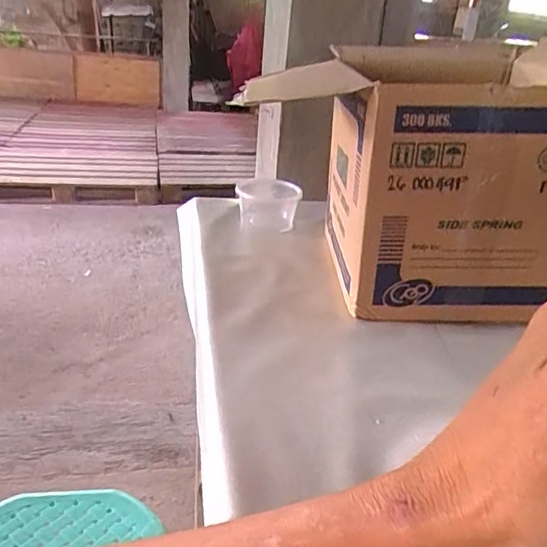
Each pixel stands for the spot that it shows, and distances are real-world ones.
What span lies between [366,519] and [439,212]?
1.574 ft

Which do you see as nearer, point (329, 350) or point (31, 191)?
point (329, 350)

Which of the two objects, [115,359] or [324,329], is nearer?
[324,329]

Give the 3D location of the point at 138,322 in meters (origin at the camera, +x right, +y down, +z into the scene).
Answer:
(-0.507, 0.184, 1.941)

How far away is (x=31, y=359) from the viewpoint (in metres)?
1.71

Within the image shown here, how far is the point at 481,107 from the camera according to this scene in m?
0.53

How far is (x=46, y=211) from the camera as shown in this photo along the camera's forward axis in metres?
2.56

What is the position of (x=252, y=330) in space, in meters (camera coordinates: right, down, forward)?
(-0.025, 0.069, 0.620)

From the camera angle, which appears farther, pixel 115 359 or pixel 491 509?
pixel 115 359

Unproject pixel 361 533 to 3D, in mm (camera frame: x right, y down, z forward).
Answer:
(27, 80, 160)

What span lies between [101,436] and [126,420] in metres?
0.08

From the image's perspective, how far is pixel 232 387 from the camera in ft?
1.74

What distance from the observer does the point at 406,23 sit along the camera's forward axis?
1.01 metres

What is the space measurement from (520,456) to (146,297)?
6.638ft

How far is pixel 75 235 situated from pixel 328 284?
218.7cm

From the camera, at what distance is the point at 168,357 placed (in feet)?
5.80

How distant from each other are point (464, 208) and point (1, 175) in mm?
2604

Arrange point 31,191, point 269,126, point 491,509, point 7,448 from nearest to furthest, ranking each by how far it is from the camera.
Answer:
point 491,509 → point 269,126 → point 7,448 → point 31,191

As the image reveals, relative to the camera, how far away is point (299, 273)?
761 mm

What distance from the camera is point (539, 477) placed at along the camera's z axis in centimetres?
13.4

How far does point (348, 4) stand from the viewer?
0.94 meters

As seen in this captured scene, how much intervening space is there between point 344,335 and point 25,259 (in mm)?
2010

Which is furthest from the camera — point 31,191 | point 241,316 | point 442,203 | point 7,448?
point 31,191
